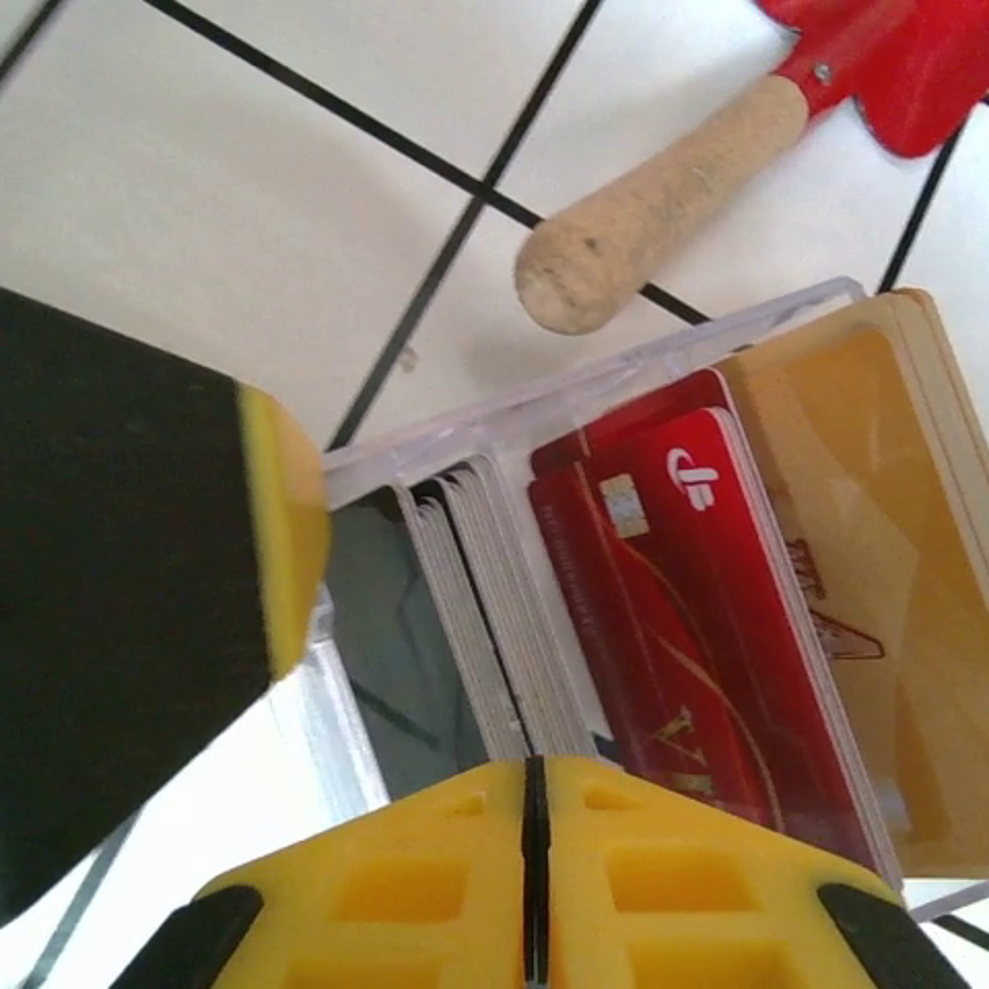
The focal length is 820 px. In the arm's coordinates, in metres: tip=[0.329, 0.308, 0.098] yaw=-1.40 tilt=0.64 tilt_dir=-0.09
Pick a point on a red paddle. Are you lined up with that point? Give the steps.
Red paddle: pixel (726, 155)
Where the gripper would land if it went straight down: (497, 761)
Offset right in the image ≈ 0.053 m
Offset up in the image ≈ 0.117 m
Image right, in the arm's axes = (cos(yaw), sin(yaw)) = (cos(-1.40), sin(-1.40)) = (0.170, -0.985)
Image up, in the arm's axes = (-sin(yaw), cos(yaw)) = (0.985, 0.170)
Move = offset right × image right + offset up × image up = 0.053 × (0.170, -0.985) + 0.117 × (0.985, 0.170) = (0.124, -0.032) m
New position = tip + move = (0.329, 0.308) + (0.124, -0.032) = (0.453, 0.276) m
Length of the move = √(0.124² + (-0.032)²) = 0.128 m
Lined up (within 0.02 m)? 0.128 ≥ 0.02, so no
